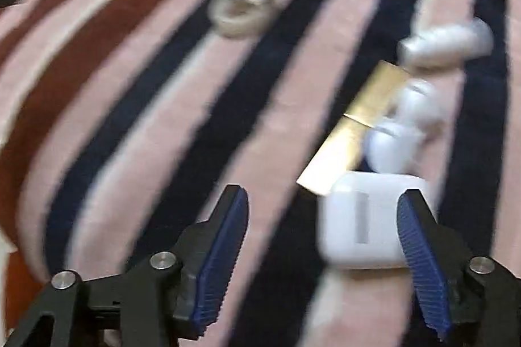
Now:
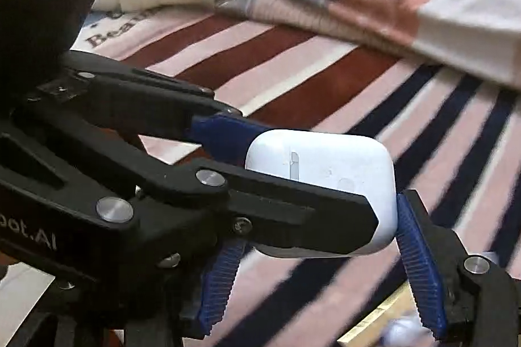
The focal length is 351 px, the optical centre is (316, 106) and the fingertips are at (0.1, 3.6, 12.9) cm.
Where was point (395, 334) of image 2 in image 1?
[376, 148]
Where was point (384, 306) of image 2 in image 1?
[352, 113]
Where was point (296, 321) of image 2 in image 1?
[236, 174]
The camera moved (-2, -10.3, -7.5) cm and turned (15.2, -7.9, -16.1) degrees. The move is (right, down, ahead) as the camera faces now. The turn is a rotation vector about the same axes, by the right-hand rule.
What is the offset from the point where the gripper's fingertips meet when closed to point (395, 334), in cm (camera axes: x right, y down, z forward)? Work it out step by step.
In image 1: (376, 148)
Lens distortion: too large to triangulate
Depth ~ 22.1 cm
Right of the camera ~ 6.0 cm
Down from the camera ~ 17.3 cm
Offset = (right, down, depth) - fingertips = (6.0, 17.3, 22.1) - (0.1, 3.6, 12.9) = (5.9, 13.7, 9.2) cm
If I closed now, would that point be between the fingertips? no
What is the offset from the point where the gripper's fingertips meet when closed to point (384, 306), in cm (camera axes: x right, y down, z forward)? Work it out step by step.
In image 1: (352, 113)
Lens distortion: too large to triangulate
Depth ~ 25.1 cm
Right of the camera ~ 5.6 cm
Down from the camera ~ 16.4 cm
Offset = (right, down, depth) - fingertips = (5.6, 16.4, 25.1) - (0.1, 3.6, 12.9) = (5.5, 12.8, 12.2) cm
If I closed now, would that point be between the fingertips? no
